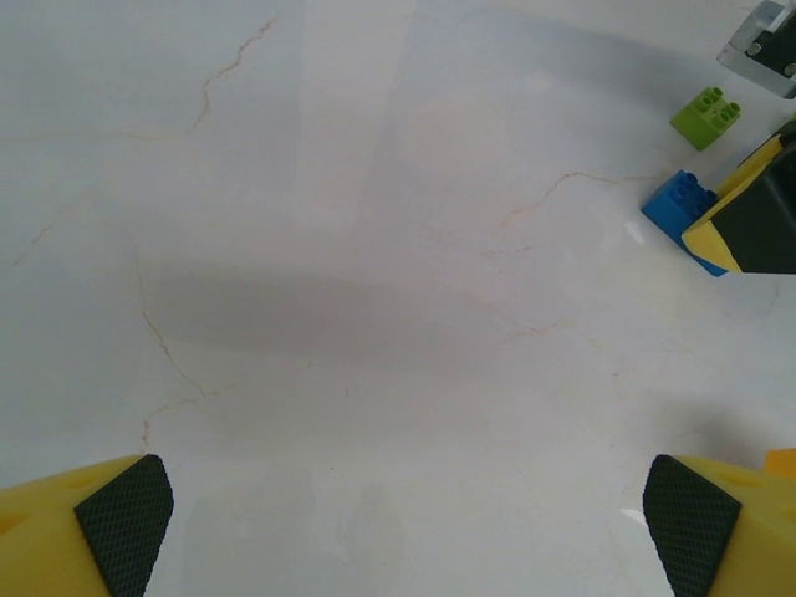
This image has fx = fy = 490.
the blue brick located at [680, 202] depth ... 12 inches
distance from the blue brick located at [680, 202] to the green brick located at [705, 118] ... 3 inches
